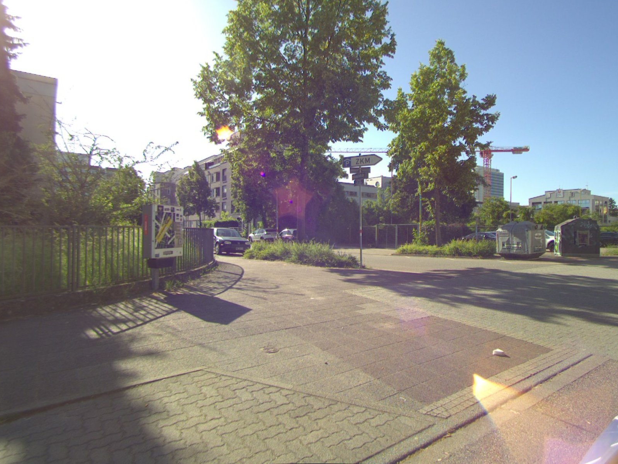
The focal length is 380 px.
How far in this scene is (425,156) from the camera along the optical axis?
1975cm

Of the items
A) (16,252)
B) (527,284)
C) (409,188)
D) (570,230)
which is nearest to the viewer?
(16,252)

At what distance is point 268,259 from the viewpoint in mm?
15405

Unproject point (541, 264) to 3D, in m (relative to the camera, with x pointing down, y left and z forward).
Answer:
(1.09, -8.16, 13.23)

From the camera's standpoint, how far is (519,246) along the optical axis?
53.3ft

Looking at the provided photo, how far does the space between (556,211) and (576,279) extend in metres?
80.7

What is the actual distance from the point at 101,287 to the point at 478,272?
368 inches

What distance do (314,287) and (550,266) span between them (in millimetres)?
8981

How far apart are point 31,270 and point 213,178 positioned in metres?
71.0

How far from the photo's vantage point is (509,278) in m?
9.79

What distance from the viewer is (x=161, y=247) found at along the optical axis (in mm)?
7648

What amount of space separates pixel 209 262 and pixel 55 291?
5653 millimetres

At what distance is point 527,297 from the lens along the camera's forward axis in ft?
24.3

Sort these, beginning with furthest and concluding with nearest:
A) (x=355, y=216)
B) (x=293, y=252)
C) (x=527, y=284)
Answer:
1. (x=355, y=216)
2. (x=293, y=252)
3. (x=527, y=284)

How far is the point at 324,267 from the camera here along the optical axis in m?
12.1

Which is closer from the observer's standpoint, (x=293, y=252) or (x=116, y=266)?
(x=116, y=266)

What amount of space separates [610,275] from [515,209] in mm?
67516

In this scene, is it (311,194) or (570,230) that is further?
(311,194)

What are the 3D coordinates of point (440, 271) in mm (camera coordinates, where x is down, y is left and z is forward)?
(1131, -3944, 11370)

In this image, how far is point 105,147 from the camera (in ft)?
33.6

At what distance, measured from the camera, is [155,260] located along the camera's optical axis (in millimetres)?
7651

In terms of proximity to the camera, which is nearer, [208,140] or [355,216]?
[208,140]

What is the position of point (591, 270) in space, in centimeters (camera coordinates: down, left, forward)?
(114, -879, 1169)
